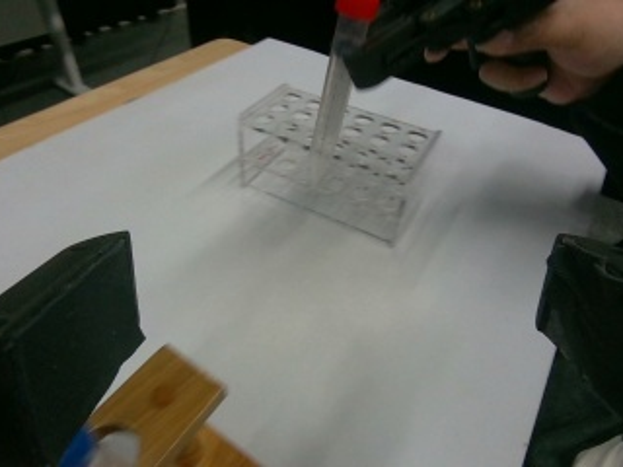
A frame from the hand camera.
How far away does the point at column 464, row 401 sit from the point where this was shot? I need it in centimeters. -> I'd estimate 26.5 cm.
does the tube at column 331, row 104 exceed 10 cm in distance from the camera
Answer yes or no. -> yes
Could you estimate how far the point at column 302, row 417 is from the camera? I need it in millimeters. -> About 250 mm from the camera.
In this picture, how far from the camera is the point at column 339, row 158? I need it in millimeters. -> Somewhere near 332 mm.
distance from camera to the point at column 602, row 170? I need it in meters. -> 0.464 m from the camera.
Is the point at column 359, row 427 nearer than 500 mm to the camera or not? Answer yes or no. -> yes
